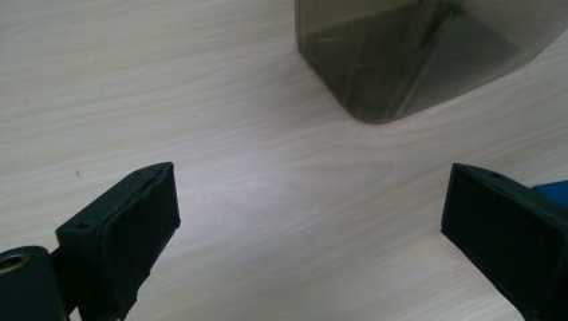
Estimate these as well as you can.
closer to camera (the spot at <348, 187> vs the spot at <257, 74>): The spot at <348, 187>
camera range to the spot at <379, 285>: 164mm
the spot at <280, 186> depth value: 196mm
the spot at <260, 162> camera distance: 206mm
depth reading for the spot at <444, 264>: 171mm
